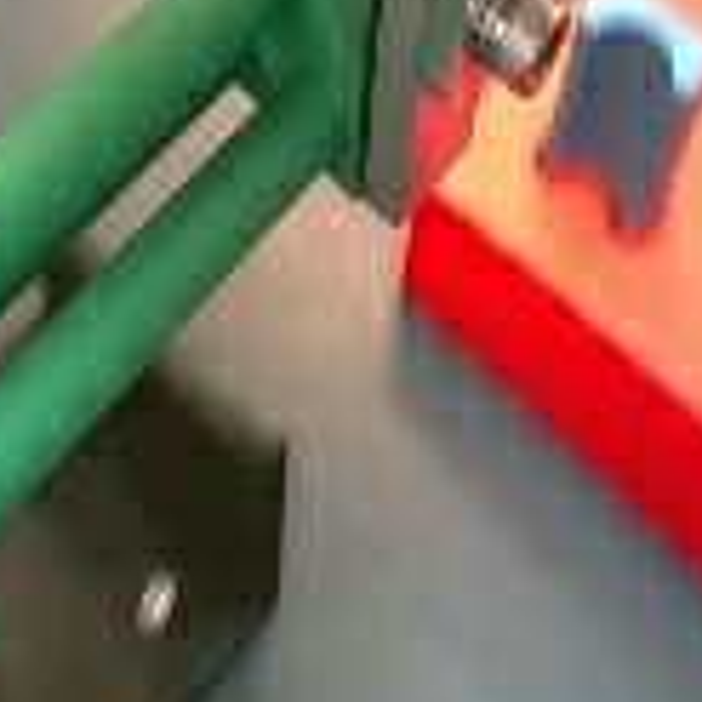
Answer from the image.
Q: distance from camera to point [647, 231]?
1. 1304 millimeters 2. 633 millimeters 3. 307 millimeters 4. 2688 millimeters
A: 3.
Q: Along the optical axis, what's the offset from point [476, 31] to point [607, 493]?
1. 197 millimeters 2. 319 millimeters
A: 1.
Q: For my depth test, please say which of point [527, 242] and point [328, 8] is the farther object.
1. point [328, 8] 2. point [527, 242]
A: 2.
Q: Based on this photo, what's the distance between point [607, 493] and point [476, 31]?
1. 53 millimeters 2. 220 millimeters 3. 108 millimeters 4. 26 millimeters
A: 2.
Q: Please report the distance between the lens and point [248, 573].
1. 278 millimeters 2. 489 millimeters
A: 1.
